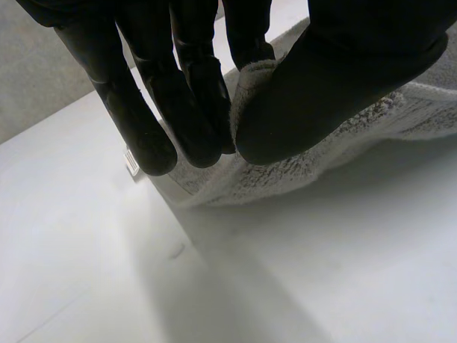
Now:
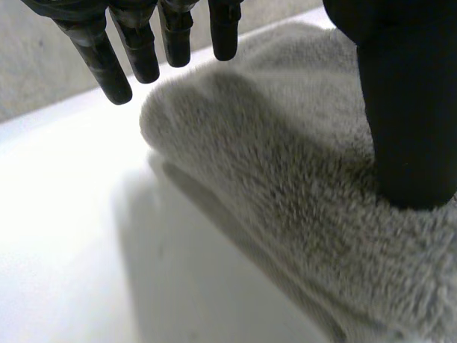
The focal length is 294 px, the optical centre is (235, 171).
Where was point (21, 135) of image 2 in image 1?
[100, 110]
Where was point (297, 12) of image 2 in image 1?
out of view
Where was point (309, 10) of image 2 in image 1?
out of view
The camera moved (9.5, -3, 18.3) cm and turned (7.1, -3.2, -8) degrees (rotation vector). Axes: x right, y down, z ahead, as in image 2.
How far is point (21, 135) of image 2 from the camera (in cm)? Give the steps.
Match in image 1: (100, 110)
Lens distortion: small
Corrected for the turn = (100, 110) rotated by (-7.1, 3.2, 8) degrees = (129, 132)
Shift in x = 129 − 21 = 108 px
Pixels from centre = 129 − 235 = -106 px
Depth = (focal length × move right − pixels from centre × move ahead) / shift = (294 × 9.5 − (-106) × 18.3) / 108 = (2793 − (-1939.8)) / 108 = 4732.8 / 108 = 43.8 cm
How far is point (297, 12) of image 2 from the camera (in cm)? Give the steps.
Match in image 1: out of view, so can't triangulate
Depth ≈ 68.9 cm
